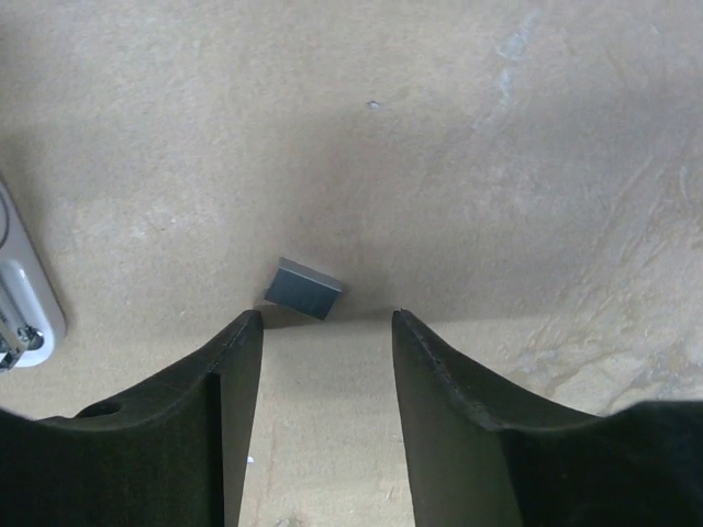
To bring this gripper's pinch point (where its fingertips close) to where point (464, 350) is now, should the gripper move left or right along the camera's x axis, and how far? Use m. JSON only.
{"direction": "right", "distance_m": 0.046}

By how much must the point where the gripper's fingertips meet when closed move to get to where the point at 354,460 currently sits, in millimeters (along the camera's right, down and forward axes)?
(9, 60, 38)

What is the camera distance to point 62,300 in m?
0.144

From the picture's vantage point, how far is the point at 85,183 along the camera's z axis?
12.7 centimetres

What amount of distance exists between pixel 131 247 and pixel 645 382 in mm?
183

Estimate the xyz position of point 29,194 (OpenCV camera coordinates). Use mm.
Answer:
(-89, -19, 127)

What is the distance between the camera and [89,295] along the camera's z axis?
144mm

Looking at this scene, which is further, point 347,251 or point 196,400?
point 347,251

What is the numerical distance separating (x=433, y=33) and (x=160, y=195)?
0.082 m

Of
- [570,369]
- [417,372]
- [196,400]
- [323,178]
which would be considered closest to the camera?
[196,400]

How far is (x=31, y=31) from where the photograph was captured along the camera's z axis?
0.357 ft

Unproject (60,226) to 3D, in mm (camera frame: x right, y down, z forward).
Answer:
(-83, -11, 132)

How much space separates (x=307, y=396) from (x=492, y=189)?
9.4cm

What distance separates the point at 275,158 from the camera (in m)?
0.128

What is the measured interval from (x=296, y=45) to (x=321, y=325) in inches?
3.27

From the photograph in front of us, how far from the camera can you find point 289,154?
0.128 metres

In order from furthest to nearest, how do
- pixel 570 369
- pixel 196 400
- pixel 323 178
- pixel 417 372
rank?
pixel 570 369 → pixel 323 178 → pixel 417 372 → pixel 196 400

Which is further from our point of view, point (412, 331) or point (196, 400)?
point (412, 331)

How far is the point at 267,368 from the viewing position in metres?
0.162

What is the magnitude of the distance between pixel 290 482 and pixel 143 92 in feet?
0.503

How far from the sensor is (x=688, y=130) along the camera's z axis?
0.434 ft

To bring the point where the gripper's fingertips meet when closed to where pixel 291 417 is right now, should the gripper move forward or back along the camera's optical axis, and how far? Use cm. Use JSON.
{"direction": "forward", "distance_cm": 2.5}

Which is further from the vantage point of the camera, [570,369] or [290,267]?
[570,369]

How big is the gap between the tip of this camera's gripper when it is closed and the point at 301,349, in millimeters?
17

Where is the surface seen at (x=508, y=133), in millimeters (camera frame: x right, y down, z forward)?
(41, -35, 129)

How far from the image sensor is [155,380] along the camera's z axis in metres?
0.089

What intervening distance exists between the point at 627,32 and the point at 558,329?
90 mm
